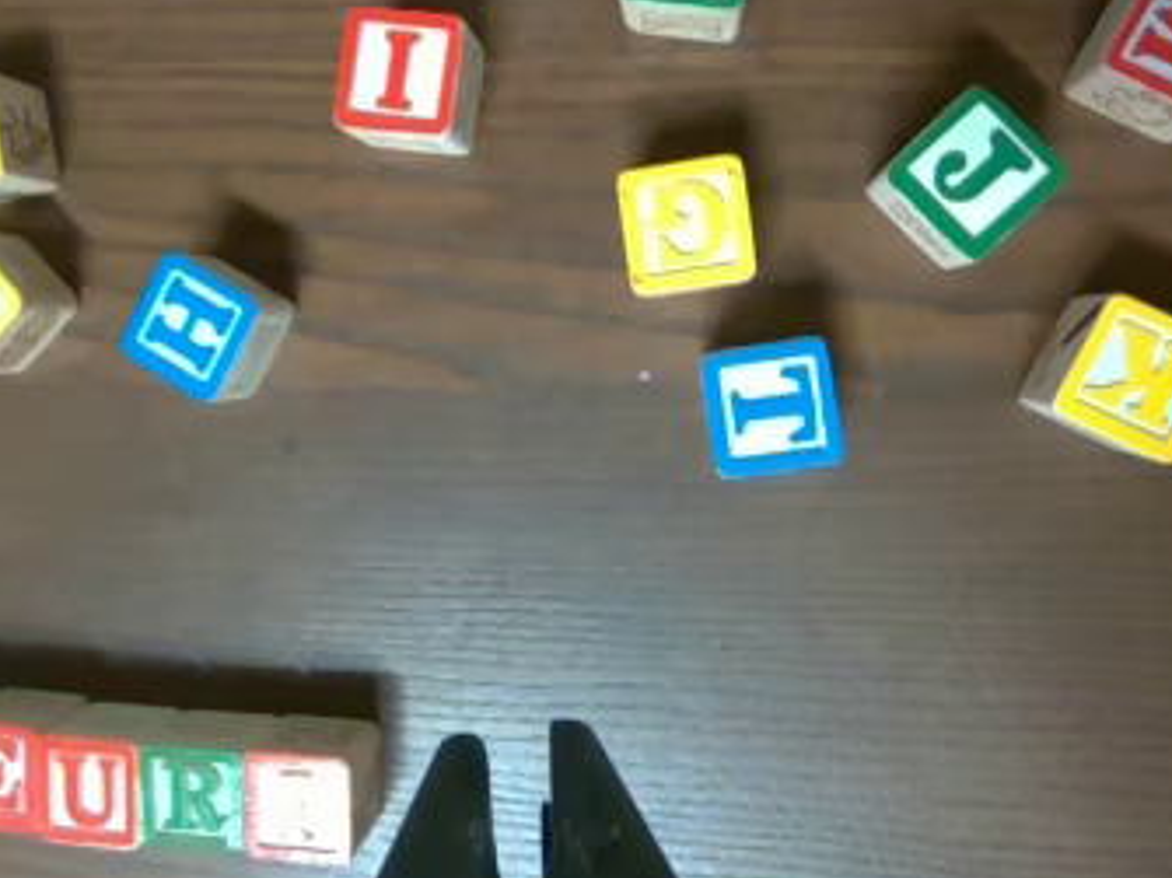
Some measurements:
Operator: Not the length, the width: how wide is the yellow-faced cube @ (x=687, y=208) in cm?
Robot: ~3.1 cm
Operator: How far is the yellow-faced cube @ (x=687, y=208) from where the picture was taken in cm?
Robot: ~27.4 cm
